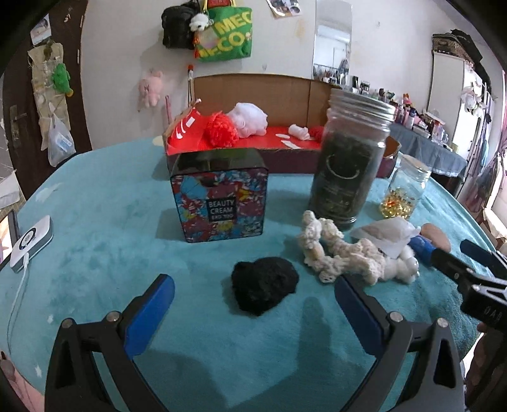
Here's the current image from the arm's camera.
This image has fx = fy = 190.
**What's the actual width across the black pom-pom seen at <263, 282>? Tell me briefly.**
0.041 m

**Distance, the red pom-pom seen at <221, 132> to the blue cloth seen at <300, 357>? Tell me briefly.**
My estimate is 0.324 m.

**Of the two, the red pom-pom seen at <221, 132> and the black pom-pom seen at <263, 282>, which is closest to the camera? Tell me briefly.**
Should be the black pom-pom.

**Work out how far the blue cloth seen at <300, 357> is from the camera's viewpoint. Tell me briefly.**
The blue cloth seen at <300, 357> sits about 0.093 m away.

